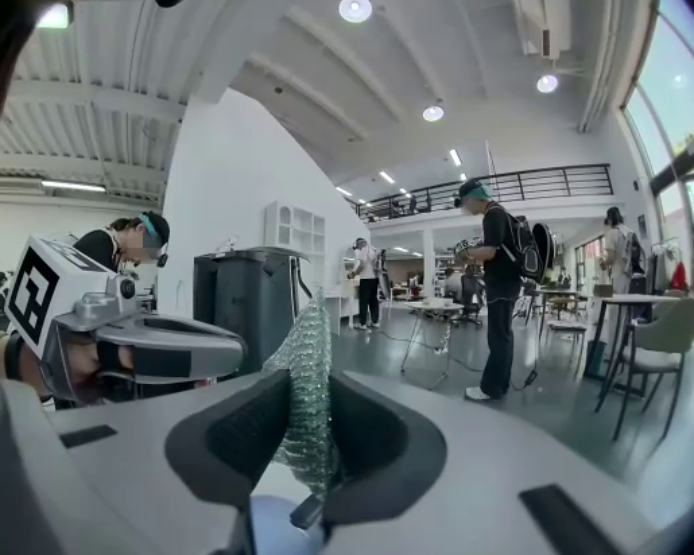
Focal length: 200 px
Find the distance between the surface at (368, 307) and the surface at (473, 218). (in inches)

143.3 in.

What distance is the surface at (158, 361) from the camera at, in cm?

8.7 cm.

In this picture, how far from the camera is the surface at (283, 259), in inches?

49.8 in.

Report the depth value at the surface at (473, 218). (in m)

4.667 m.

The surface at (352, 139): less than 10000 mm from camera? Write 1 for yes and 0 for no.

1

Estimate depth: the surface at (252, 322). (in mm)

1105 mm.

